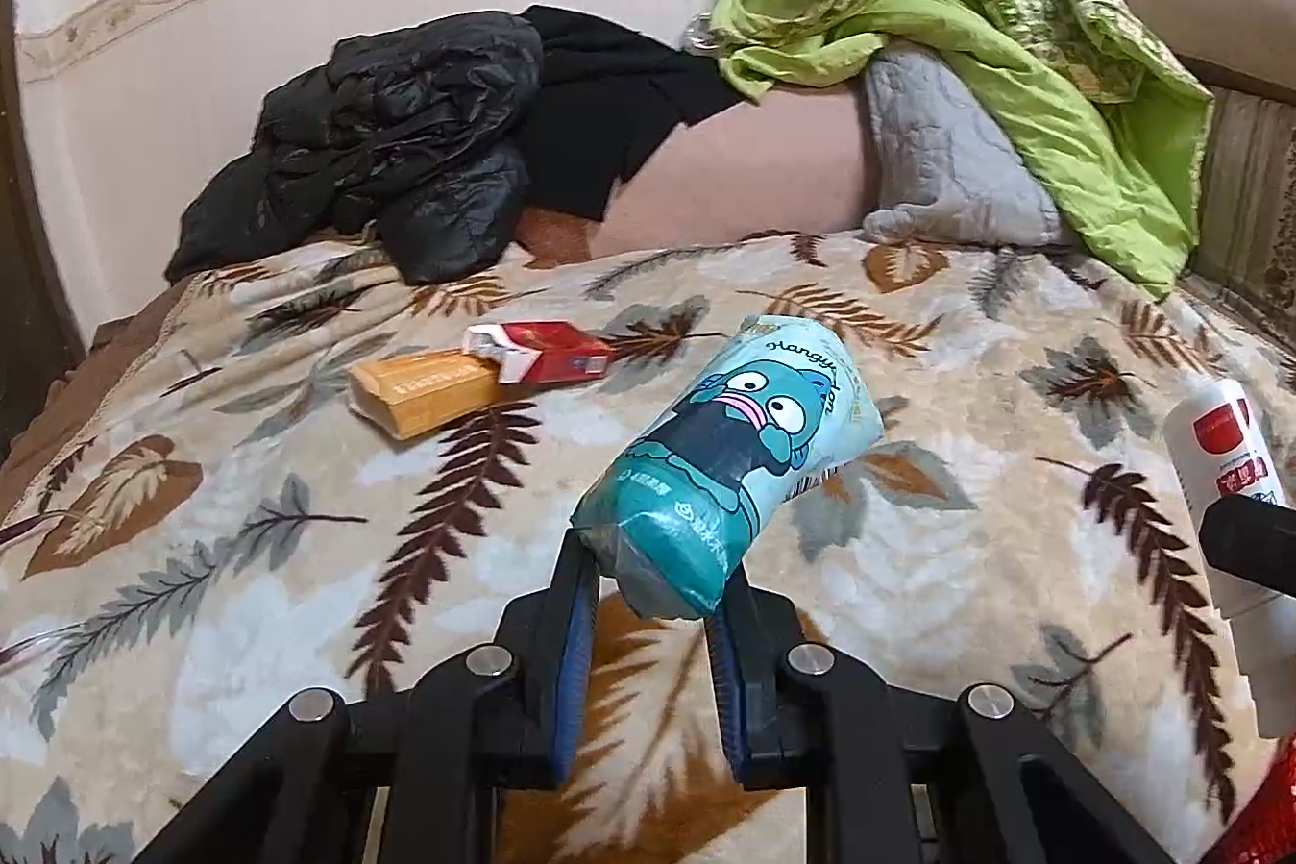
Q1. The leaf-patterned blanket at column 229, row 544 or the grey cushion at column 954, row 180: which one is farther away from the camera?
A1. the grey cushion

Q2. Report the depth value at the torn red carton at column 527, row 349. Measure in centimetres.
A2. approx. 37.4 centimetres

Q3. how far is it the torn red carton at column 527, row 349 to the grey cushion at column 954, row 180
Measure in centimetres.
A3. approx. 53.6 centimetres

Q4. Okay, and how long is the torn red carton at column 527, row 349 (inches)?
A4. approx. 3.9 inches

